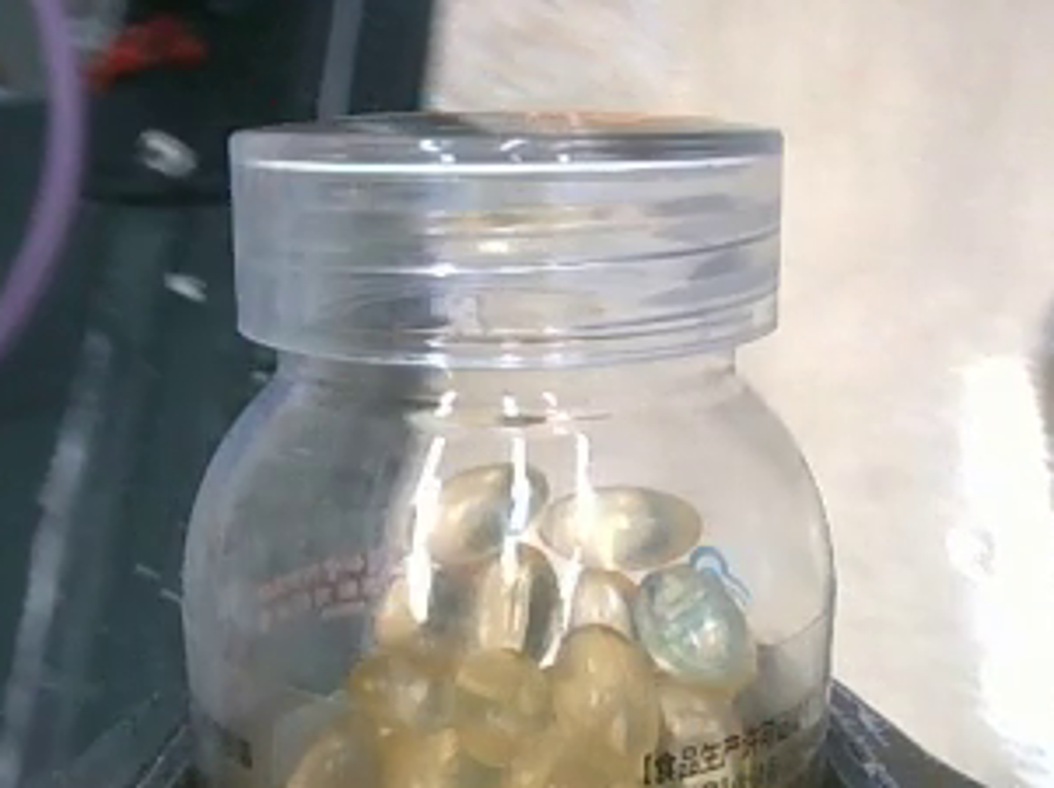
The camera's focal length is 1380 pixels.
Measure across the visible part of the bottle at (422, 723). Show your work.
True span ≈ 4.6 cm
Opposite edges: (197, 723), (821, 723)
Apparent span = 821 − 197 = 624 px
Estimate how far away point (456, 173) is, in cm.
8.1
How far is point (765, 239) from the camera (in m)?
0.094
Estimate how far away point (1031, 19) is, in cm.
43.5
